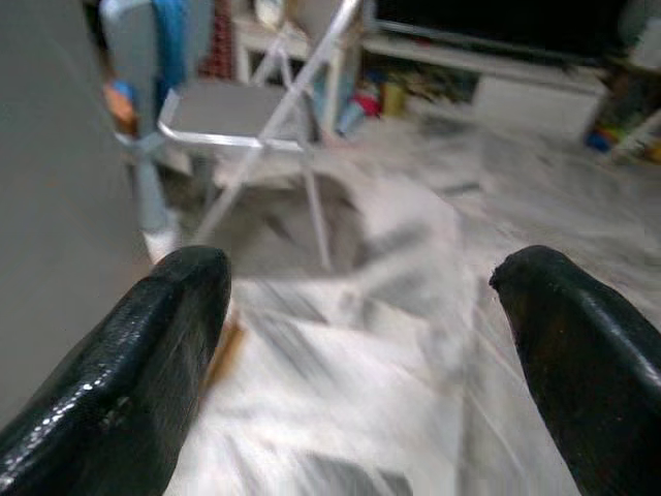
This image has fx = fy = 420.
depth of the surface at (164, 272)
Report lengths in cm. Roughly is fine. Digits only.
8
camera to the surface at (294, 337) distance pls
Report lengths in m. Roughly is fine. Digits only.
1.02
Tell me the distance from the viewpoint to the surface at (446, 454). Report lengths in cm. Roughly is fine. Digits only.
85
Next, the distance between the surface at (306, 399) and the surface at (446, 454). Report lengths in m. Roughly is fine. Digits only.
0.31
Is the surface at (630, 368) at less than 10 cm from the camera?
Yes.
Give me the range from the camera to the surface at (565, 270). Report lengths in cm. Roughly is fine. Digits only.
8
